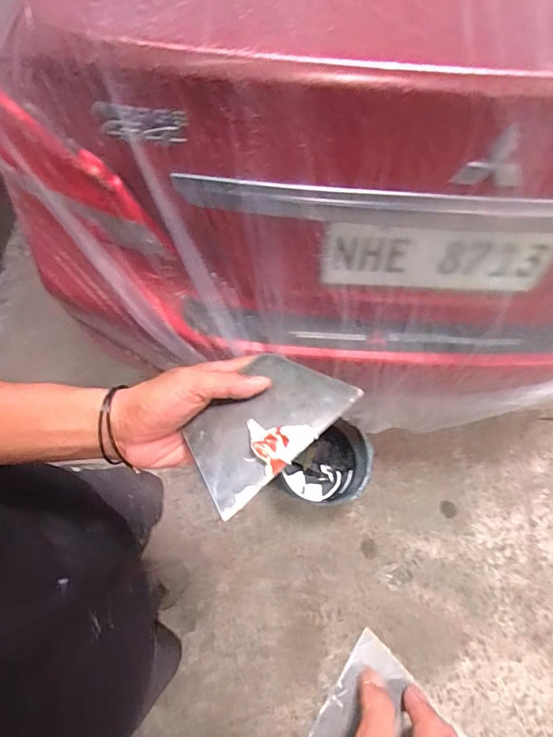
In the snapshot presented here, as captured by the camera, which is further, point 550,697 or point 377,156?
point 550,697

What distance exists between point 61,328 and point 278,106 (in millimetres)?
1502

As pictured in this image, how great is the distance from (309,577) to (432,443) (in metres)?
0.595

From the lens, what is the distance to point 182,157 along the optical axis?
1.974ft

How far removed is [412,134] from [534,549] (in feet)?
4.478

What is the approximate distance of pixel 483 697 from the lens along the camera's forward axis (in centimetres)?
123.1

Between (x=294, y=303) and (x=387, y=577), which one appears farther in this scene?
(x=387, y=577)

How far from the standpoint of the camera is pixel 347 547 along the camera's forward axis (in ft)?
4.431

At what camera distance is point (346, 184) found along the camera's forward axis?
601 millimetres

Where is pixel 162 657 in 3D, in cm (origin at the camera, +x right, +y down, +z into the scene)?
(-20.3, 51.5, 78.5)

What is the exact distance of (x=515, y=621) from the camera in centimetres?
130.0

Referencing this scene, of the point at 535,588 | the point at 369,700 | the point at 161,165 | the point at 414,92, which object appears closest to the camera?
the point at 369,700

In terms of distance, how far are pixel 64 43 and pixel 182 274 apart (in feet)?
1.144

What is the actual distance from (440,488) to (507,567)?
295mm

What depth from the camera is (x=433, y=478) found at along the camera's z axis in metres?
1.454

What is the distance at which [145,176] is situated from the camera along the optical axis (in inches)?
25.36

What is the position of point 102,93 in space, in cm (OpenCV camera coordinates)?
(-22.4, -35.3, 56.3)

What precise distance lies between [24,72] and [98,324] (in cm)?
46.1

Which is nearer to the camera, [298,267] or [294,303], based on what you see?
[298,267]

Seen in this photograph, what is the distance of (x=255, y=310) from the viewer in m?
0.842

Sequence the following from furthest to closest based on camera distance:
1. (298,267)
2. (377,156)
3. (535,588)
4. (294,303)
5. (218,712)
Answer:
(535,588), (218,712), (294,303), (298,267), (377,156)

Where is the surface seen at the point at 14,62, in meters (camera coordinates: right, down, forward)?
(-0.367, -0.429, 0.614)

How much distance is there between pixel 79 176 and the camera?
0.685m
